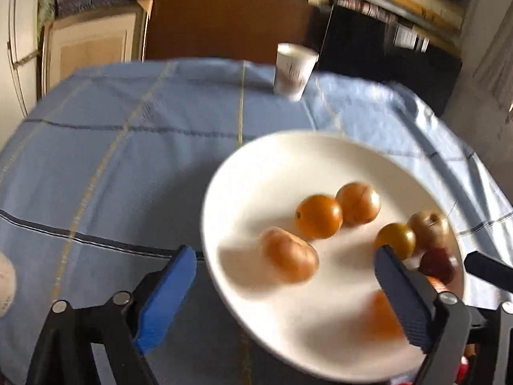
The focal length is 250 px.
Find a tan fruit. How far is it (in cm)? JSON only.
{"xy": [290, 255], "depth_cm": 15.4}
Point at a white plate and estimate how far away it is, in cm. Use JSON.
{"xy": [248, 174], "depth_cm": 22.6}
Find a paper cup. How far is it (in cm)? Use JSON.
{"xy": [294, 71], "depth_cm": 38.0}
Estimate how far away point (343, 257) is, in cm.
20.7
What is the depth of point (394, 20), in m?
1.144
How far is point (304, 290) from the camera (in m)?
0.176
